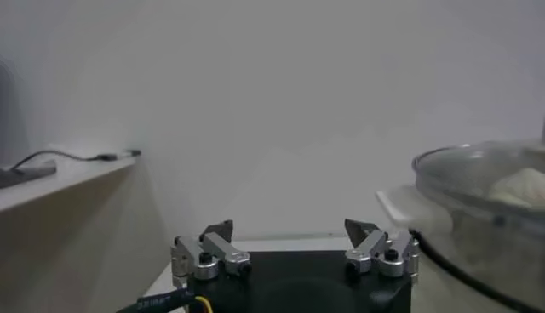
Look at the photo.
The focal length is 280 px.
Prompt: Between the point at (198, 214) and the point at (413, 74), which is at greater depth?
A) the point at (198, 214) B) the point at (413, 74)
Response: A

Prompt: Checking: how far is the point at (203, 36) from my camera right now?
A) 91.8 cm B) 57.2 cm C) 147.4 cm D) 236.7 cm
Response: B

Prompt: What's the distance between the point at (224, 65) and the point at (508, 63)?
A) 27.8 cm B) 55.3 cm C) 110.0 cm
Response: B

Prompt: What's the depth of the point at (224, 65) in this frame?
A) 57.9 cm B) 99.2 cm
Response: A

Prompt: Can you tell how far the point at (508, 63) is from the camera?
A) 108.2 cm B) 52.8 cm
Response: B

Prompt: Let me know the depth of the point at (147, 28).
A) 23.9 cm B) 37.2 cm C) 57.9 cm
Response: C

